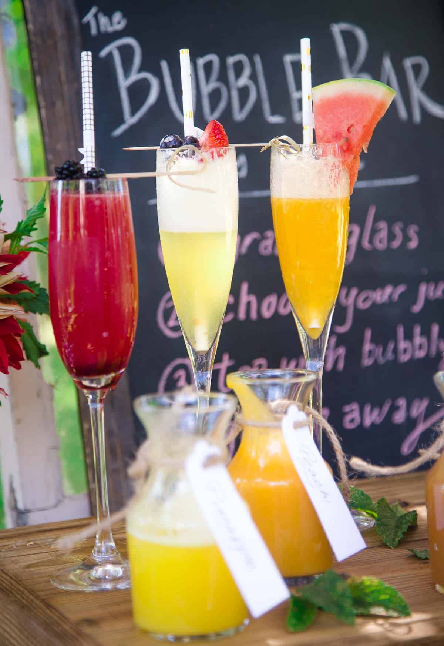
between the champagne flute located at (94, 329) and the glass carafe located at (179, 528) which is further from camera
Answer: the champagne flute
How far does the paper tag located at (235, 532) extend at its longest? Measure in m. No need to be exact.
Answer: 0.09 m
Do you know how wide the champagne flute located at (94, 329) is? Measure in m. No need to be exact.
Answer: 0.05 m
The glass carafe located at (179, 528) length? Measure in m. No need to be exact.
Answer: 0.13 m
